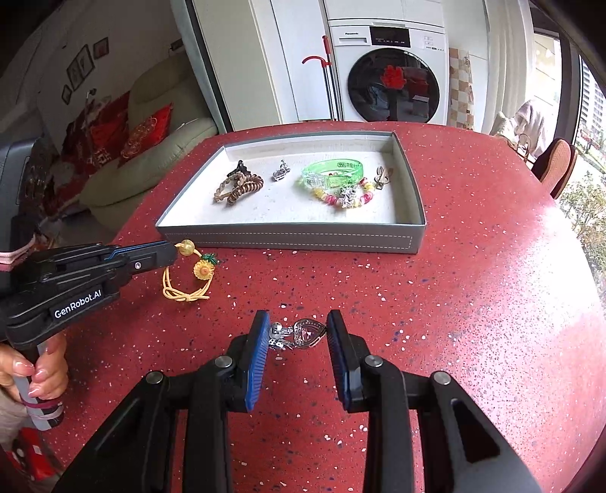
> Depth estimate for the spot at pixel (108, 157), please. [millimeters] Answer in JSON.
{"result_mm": 1267}
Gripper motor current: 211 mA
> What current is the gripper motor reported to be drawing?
211 mA
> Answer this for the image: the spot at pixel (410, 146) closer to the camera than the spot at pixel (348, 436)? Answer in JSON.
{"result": false}
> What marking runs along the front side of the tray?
A dashed, stitch-like light line runs along its grey front side.
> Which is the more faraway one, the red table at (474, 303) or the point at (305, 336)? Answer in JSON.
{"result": "red table"}
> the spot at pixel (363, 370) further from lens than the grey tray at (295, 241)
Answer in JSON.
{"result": false}
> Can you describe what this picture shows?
A gripper holds a small silver piece of jewellery over a speckled red table, with a tray of bracelets and trinkets behind it and another hand-held gripper on the left holding a yellow bracelet.
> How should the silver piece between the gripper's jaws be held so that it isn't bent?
With a light, gentle grip
